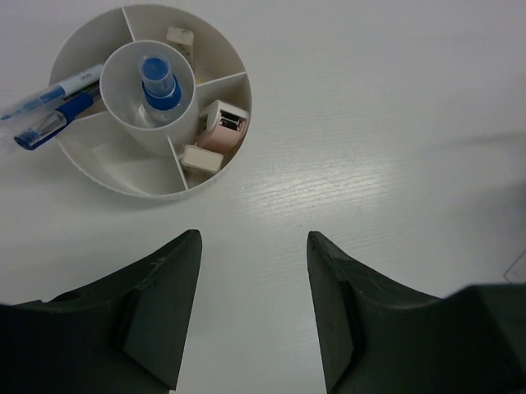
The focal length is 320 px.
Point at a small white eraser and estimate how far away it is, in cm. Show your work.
Pixel: (198, 159)
Edge pixels: (183, 155), (220, 165)
Size in the image = √((220 - 183)² + (165 - 155)²) = 38 px
Real size ≈ 3.0 cm
Depth = focal length × real size / size in the image = 320 × 3.0 / 38 = 25.3 cm
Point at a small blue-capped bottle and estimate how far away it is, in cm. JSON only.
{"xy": [165, 102], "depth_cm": 20.6}
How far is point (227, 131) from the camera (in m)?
0.249
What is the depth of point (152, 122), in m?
0.231
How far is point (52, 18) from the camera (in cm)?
31.2
